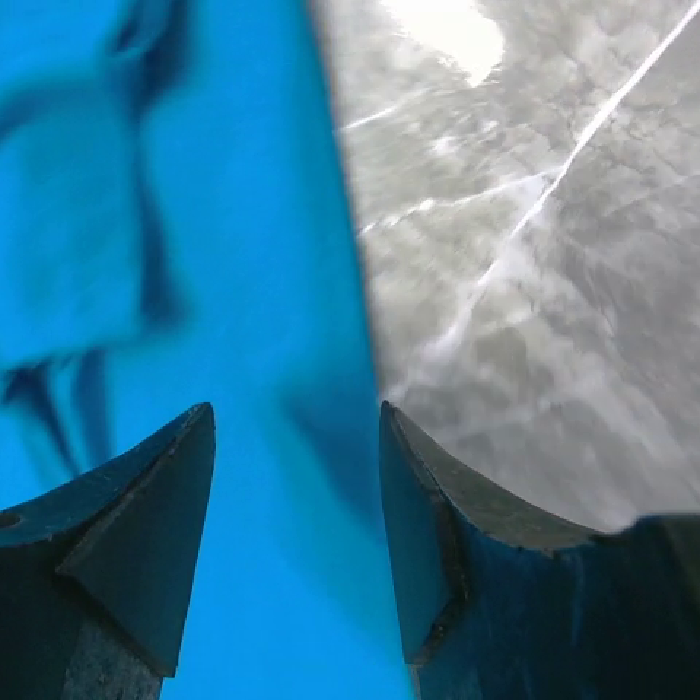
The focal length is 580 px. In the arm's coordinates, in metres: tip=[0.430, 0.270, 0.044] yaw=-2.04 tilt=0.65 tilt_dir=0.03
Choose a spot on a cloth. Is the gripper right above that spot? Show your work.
Cloth: pixel (94, 236)
Spot straight below the gripper: (319, 391)
Offset right in the picture ~ -0.070 m
Offset up in the picture ~ 0.042 m
Picture right, in the arm's axes = (cos(yaw), sin(yaw)) = (cos(-2.04), sin(-2.04)) = (-0.452, -0.892)
Picture up, in the arm's axes = (-sin(yaw), cos(yaw)) = (0.892, -0.452)
Move = offset right * picture right + offset up * picture up = -0.070 * (-0.452, -0.892) + 0.042 * (0.892, -0.452) = (0.069, 0.043) m
Target = tip + move = (0.430, 0.270) + (0.069, 0.043) = (0.499, 0.313) m
Length of the move = sqrt(0.069**2 + 0.043**2) = 0.081 m
Lined up (within 0.02 m)? 0.081 >= 0.02, so no
